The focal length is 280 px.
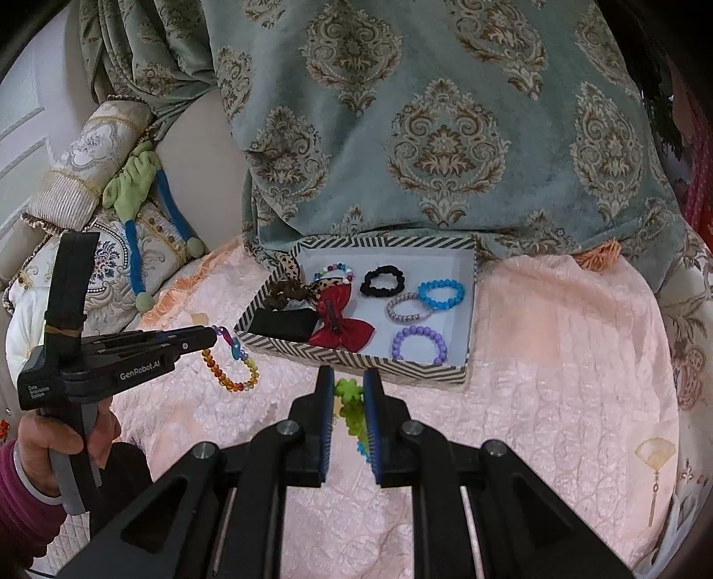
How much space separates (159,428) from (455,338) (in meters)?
0.435

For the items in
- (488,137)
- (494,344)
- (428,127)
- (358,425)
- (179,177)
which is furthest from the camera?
(179,177)

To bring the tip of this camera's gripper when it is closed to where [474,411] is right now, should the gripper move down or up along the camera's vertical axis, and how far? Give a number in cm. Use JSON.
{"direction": "down", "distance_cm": 7.1}

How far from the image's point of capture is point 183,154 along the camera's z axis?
2.191 ft

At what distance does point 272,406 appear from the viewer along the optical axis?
0.310m

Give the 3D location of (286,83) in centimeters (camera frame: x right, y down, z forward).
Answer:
(-10.6, -40.3, 36.9)

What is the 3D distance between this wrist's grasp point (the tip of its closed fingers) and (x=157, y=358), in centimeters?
12.7

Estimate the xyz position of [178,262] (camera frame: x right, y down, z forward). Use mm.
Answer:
(-578, -147, 820)

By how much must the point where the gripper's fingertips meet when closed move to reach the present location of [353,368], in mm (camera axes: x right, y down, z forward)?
(9, 41, 195)

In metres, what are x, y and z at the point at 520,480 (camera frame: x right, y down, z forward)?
(0.044, 0.044, 0.047)

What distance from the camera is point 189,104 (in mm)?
596

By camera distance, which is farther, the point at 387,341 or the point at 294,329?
the point at 294,329

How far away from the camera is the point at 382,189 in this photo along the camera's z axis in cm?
44.6

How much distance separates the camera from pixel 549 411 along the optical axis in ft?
0.657

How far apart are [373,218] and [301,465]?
0.457 metres

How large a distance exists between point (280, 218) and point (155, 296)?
0.510 meters

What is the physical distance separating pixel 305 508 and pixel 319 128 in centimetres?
57.8

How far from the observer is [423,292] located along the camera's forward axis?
1.179ft

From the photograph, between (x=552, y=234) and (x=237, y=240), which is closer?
(x=552, y=234)

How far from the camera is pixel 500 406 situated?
228 mm

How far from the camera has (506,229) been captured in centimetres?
38.5

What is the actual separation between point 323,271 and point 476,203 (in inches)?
11.27

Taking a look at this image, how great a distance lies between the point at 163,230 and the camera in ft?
2.586

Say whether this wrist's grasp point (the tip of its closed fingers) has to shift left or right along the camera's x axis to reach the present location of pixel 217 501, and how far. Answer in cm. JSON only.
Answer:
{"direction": "left", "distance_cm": 3.3}

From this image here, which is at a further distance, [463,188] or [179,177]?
[179,177]

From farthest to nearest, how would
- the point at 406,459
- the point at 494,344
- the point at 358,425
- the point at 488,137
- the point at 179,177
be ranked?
the point at 179,177 → the point at 488,137 → the point at 494,344 → the point at 358,425 → the point at 406,459

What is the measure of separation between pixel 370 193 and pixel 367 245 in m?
0.098
